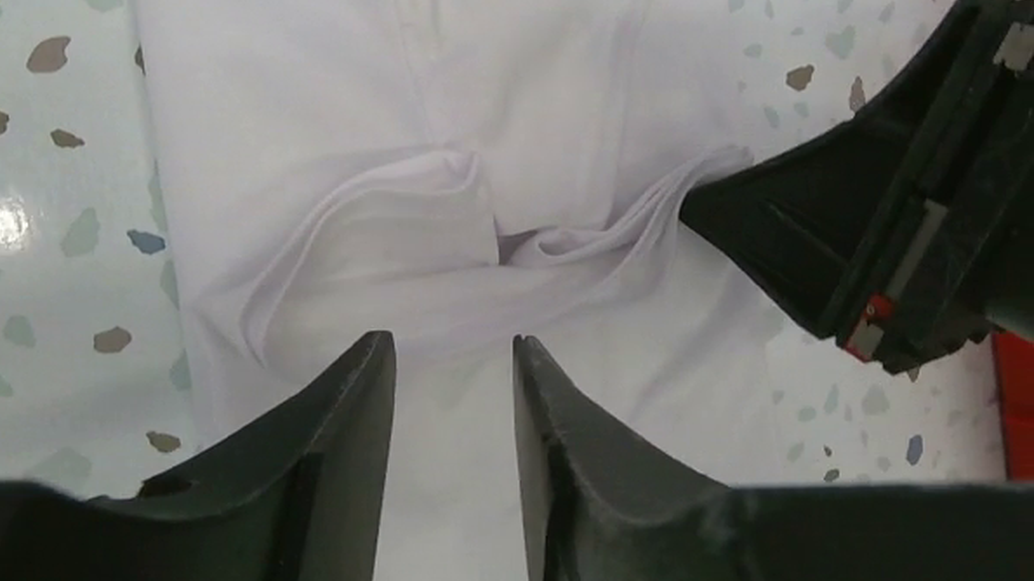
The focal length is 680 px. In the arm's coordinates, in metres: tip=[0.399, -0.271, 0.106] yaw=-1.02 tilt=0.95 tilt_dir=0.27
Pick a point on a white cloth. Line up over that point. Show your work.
White cloth: at (440, 112)
Going straight down, the gripper lands at: (369, 321)
Offset right in the image ≈ 0.026 m
Offset up in the image ≈ 0.073 m
Image right, in the arm's axes = (cos(yaw), sin(yaw)) = (cos(-1.02), sin(-1.02)) = (0.523, -0.852)
Image up, in the arm's axes = (-sin(yaw), cos(yaw)) = (0.852, 0.523)
Move = offset right × image right + offset up × image up = 0.026 × (0.523, -0.852) + 0.073 × (0.852, 0.523) = (0.076, 0.016) m
Target = tip + move = (0.399, -0.271) + (0.076, 0.016) = (0.475, -0.255) m
Length of the move = √(0.076² + 0.016²) = 0.078 m
Lined up already (within 0.02 m)? 0.078 ≥ 0.02, so no
